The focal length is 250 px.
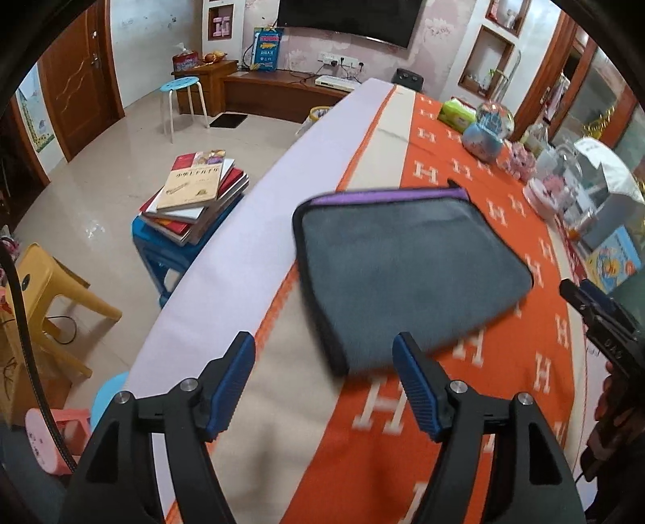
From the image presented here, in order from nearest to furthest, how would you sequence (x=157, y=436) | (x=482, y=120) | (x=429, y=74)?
(x=157, y=436)
(x=482, y=120)
(x=429, y=74)

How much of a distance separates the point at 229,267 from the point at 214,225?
0.41 meters

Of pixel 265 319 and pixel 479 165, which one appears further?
pixel 479 165

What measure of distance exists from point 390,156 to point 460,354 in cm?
31.5

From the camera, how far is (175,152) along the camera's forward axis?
1.45m

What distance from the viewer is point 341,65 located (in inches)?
60.58

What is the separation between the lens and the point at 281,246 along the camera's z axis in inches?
9.53

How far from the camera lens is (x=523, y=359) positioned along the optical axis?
0.703 ft

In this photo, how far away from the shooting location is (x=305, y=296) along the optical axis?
0.22m

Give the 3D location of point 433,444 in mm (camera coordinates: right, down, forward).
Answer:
(98, 150, 162)

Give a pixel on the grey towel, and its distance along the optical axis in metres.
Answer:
(406,270), 0.235 metres

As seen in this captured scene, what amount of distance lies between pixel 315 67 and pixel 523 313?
231.4 centimetres

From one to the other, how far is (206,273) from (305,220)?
0.361ft

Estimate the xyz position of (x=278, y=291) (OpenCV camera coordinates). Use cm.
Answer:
(-3.8, 1.6, 21.7)

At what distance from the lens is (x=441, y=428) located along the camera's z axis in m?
0.06

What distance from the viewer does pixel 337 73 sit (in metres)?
1.61

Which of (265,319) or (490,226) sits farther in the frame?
(490,226)

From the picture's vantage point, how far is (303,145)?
343mm

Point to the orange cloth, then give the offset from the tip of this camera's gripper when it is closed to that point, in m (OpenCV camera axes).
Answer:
(503,386), offset (0.199, 0.089, 0.064)
